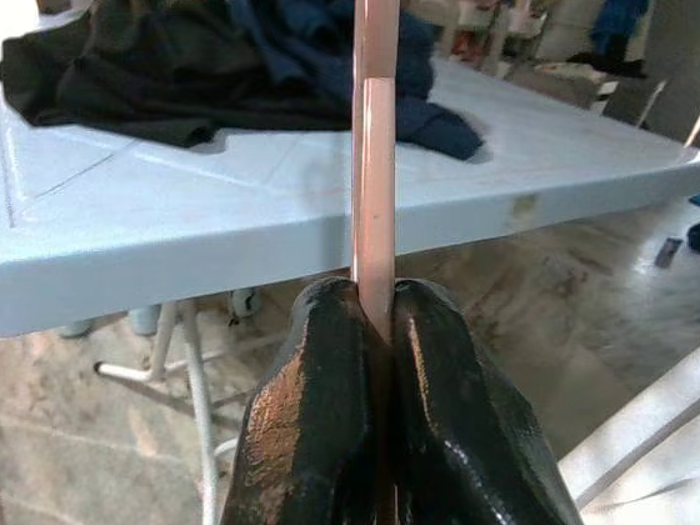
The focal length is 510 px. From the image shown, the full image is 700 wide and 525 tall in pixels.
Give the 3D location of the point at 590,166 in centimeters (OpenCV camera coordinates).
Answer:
(24.1, -9.6, 51.7)

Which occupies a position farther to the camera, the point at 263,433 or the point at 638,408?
the point at 638,408

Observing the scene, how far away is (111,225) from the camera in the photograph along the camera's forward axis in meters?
0.276

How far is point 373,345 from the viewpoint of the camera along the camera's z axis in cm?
8.5

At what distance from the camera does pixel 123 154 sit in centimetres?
35.8

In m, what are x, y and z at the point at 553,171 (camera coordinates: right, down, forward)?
(0.192, -0.086, 0.488)

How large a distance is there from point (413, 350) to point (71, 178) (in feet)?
1.032

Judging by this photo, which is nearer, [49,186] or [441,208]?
[49,186]

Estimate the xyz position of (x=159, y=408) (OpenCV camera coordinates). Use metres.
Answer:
(-0.412, 0.315, 1.093)

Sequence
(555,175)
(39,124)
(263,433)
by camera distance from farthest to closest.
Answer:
(555,175)
(39,124)
(263,433)

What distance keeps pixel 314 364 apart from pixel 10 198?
29.0 cm

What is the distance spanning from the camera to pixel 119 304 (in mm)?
275

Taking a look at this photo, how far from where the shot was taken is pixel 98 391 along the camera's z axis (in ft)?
3.629

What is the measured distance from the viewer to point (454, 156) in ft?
1.559

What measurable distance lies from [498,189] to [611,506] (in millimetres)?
244

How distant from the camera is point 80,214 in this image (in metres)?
0.280

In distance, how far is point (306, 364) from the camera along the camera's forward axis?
2.59 inches

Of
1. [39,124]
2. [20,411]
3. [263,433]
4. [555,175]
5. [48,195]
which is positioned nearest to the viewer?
[263,433]

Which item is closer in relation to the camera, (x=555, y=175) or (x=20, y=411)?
(x=555, y=175)

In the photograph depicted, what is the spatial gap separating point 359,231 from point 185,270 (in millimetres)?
220

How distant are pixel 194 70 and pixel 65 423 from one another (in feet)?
2.946

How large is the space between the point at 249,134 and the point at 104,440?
33.36 inches

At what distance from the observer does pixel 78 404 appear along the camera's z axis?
1.071 metres
